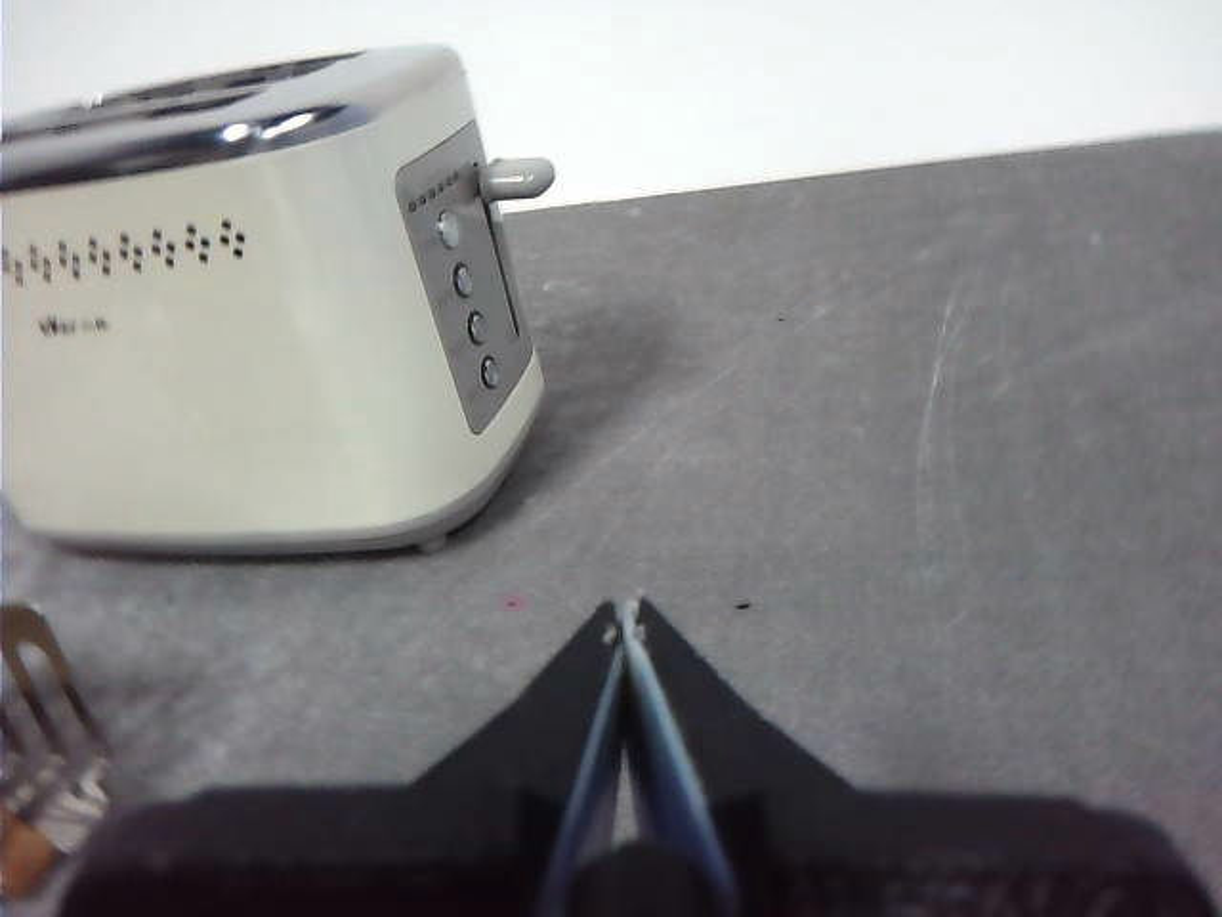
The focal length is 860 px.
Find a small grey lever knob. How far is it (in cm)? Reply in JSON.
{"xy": [518, 176], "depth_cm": 35.2}
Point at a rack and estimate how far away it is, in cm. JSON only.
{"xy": [42, 734], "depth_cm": 31.5}
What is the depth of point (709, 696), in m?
0.097
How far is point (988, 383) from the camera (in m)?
0.409
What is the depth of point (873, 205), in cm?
64.8
